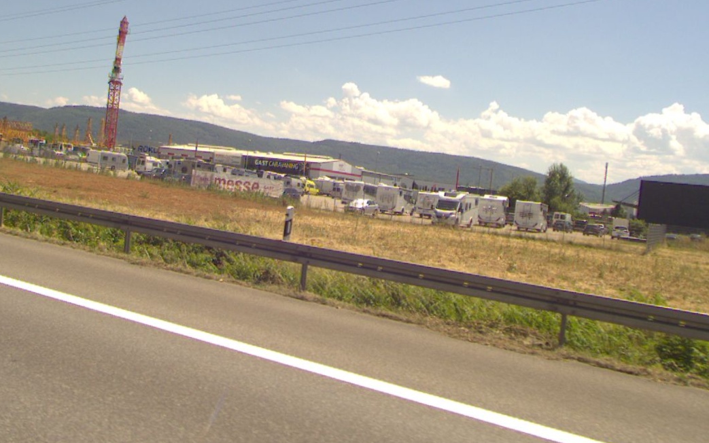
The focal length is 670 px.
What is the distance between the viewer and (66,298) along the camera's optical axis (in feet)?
26.1

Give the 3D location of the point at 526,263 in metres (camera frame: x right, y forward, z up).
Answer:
(5.39, 21.74, -1.26)

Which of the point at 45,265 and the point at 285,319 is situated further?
the point at 45,265

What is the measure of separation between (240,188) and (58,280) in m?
50.1

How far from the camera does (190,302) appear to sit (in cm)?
845

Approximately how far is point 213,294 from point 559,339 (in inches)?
187

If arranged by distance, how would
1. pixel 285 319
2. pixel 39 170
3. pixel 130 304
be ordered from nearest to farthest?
pixel 130 304 → pixel 285 319 → pixel 39 170

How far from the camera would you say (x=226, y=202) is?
38587mm

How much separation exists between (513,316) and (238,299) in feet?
14.4

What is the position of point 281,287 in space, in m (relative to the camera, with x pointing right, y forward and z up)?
(-1.23, 11.04, -1.04)

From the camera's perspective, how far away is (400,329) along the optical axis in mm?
8828

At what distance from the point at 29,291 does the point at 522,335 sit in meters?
6.47

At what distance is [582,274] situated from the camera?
20580 mm

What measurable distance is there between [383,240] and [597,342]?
13933 mm

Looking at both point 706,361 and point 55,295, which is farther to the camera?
point 706,361

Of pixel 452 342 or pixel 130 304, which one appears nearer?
pixel 130 304

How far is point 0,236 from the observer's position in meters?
12.9

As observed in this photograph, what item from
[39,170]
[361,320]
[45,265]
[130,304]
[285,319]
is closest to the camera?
[130,304]

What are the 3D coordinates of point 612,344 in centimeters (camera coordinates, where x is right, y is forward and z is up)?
(399, 1086, -184)

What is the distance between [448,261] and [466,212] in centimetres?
3762

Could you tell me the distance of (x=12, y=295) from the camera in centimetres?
729

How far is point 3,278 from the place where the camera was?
854 centimetres

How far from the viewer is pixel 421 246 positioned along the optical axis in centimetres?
2412
